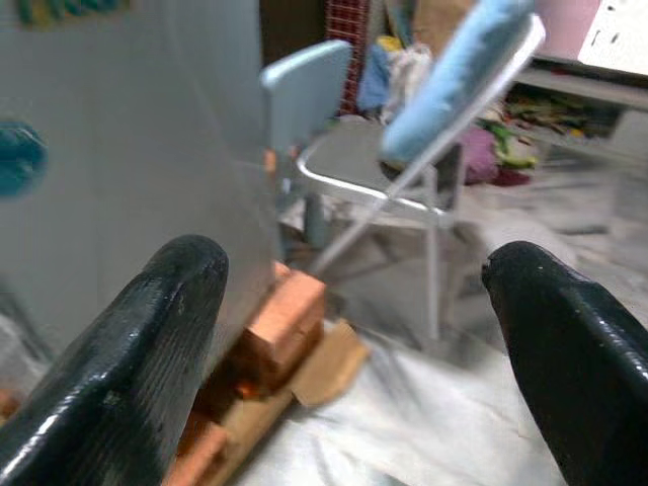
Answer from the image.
The real-world distance between the surface at (487, 424) and the surface at (425, 314) is approximately 313 millimeters.
From where the picture was taken, the surface at (48, 125) is about 350 millimeters away.
In the real scene, the surface at (333, 447) and the surface at (48, 125) are separated by 760 millimeters, point to point.
